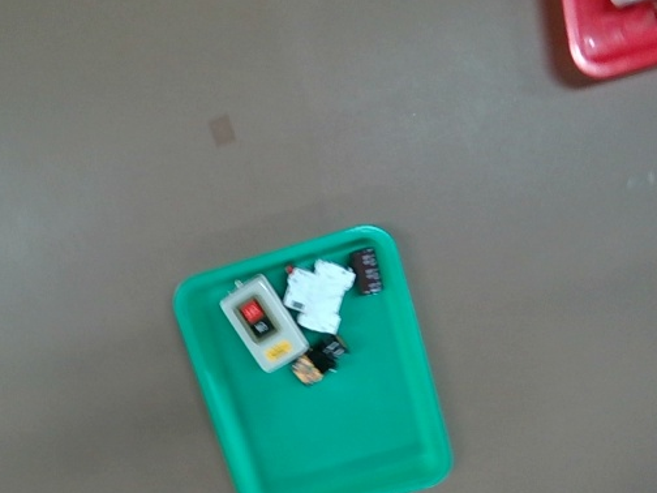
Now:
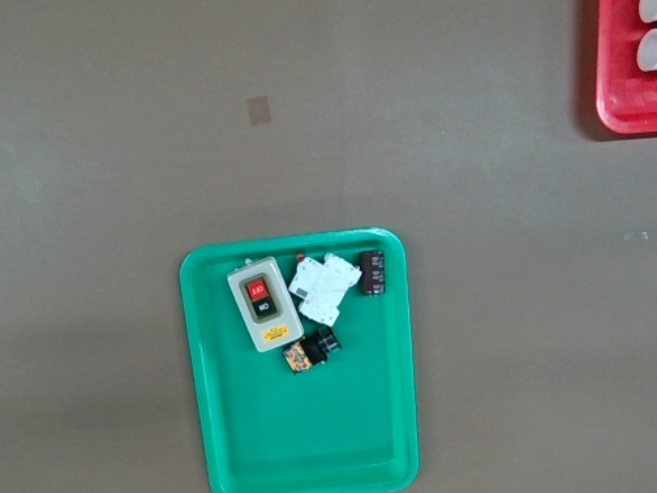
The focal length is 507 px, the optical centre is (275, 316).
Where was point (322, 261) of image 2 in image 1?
[313, 270]
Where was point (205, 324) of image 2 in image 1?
[208, 352]
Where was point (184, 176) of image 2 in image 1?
[160, 210]
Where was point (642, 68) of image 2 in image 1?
[615, 3]
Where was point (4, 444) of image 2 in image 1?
out of view
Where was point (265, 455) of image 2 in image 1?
[293, 470]
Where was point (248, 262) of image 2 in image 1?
[239, 285]
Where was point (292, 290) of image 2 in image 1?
[288, 304]
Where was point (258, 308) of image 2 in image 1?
[256, 329]
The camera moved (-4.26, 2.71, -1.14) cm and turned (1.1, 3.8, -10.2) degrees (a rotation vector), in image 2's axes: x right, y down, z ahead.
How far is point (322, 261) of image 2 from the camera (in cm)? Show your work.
Match in image 1: (313, 270)
Lens distortion: small
Corrected for the turn = (313, 270) rotated by (-1.1, -3.8, 10.2) degrees = (286, 284)
Parallax in x = 286 − 322 = -36 px
Pixels from centre = 286 − 275 = 11 px
Depth = (focal length × move right − pixels from centre × move ahead) ÷ parallax = (507 × (-4.26) − 11 × (-1.14)) ÷ (-36) = (-2159.82 − (-12.54)) ÷ (-36) = -2147.28 ÷ (-36) = 59.6 cm
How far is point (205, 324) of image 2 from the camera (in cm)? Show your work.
Match in image 1: (208, 352)
Lens distortion: small
Corrected for the turn = (208, 352) rotated by (-1.1, -3.8, 10.2) degrees = (167, 347)
Parallax in x = 167 − 205 = -38 px
Pixels from centre = 167 − 275 = -108 px
Depth = (focal length × move right − pixels from centre × move ahead) ÷ parallax = (507 × (-4.26) − (-108) × (-1.14)) ÷ (-38) = (-2159.82 − 123.12) ÷ (-38) = -2282.94 ÷ (-38) = 60.1 cm
